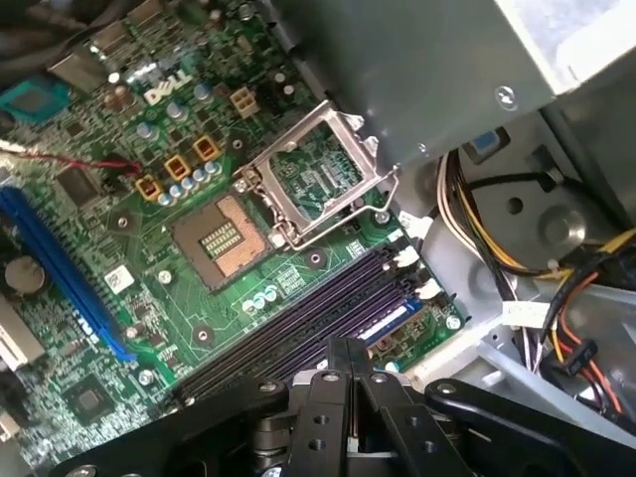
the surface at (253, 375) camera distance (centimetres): 21
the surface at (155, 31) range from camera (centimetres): 21
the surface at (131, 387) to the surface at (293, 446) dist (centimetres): 17
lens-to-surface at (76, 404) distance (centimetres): 21
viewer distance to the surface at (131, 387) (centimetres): 21
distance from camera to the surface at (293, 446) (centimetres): 8
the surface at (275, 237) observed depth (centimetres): 21
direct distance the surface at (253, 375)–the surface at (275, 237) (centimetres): 8
